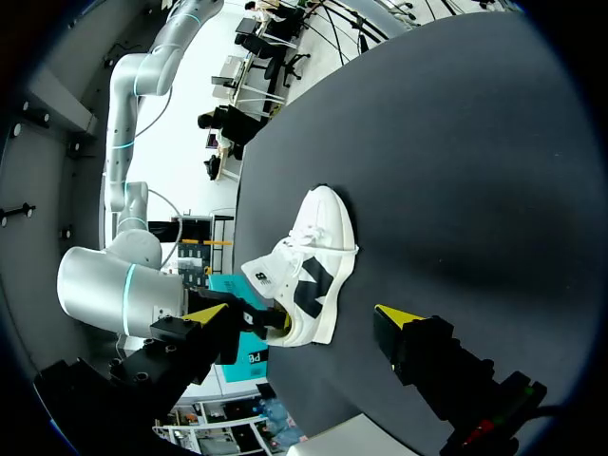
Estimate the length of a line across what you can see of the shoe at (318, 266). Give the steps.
Real span ≈ 15.4 cm
Endpoints: (255, 289), (357, 253)
Span in the image = √((357 - 255)² + (289 - 253)²) = 108 px
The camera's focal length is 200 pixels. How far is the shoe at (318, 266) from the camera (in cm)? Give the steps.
Distance = focal length × real span / span in the image = 200 × 15.4 / 108 = 28.5 cm
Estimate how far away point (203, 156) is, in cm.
278.4
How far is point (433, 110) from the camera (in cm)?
18.2
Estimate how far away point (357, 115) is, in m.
0.306
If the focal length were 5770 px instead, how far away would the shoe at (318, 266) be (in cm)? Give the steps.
Distance = focal length × real span / span in the image = 5770 × 15.4 / 108 = 822.8 cm
